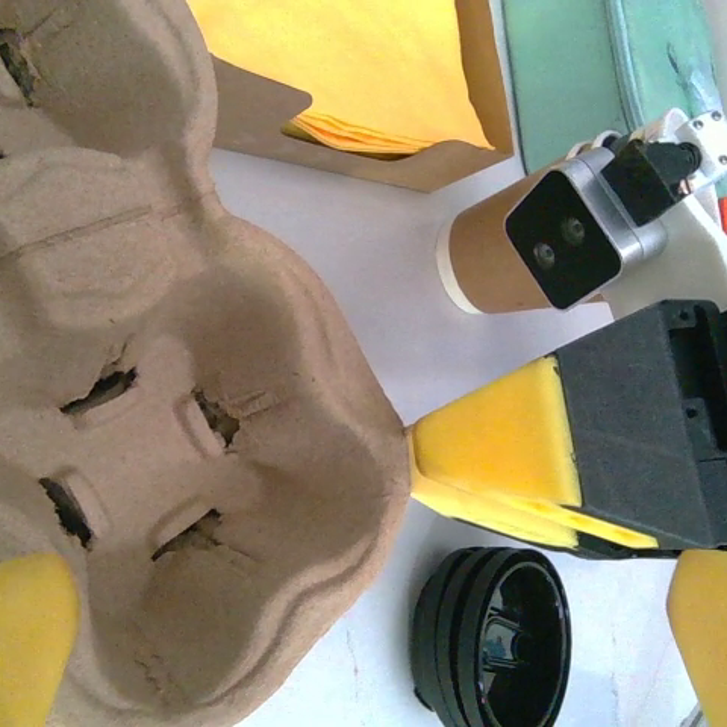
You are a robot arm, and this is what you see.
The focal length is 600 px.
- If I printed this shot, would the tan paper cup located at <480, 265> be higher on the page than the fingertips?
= yes
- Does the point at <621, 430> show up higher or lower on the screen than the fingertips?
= higher
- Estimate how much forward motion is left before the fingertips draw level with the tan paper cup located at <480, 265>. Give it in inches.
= 10.0
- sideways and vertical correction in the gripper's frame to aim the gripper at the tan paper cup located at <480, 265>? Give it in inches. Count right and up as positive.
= (2.5, -0.9)
